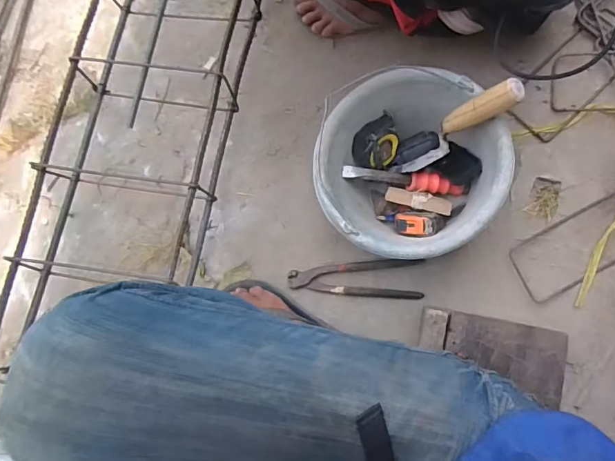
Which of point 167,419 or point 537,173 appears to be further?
point 537,173

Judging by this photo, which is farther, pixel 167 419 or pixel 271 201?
pixel 271 201

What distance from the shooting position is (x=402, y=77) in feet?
2.066

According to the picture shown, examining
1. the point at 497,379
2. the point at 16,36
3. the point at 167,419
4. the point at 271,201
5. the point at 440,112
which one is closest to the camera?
the point at 167,419

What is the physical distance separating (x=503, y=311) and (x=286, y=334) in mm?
471

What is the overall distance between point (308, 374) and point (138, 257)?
22.35 inches

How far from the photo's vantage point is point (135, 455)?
0.963 feet

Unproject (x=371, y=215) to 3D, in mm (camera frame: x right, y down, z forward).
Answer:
(100, -23, 727)

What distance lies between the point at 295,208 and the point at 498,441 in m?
0.501

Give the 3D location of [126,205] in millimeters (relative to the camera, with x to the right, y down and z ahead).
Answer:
(-312, -44, 849)

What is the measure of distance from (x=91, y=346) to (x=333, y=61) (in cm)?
67.6

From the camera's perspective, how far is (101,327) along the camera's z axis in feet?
0.975

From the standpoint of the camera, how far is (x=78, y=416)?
10.90 inches

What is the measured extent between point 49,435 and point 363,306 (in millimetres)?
536

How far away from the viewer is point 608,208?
685 millimetres

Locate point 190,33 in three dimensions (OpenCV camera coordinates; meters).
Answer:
(-0.214, -0.366, 0.896)

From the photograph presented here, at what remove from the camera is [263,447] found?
0.324 metres

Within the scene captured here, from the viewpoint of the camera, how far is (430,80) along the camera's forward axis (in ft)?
2.038

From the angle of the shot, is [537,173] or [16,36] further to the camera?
[16,36]

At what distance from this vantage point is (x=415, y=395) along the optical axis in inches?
15.49

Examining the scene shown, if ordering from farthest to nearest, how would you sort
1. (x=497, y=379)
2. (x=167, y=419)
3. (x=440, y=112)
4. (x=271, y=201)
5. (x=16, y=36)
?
(x=16, y=36) > (x=271, y=201) > (x=440, y=112) > (x=497, y=379) > (x=167, y=419)

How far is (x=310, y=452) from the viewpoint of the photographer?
0.346 m

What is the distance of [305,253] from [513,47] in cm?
47.8
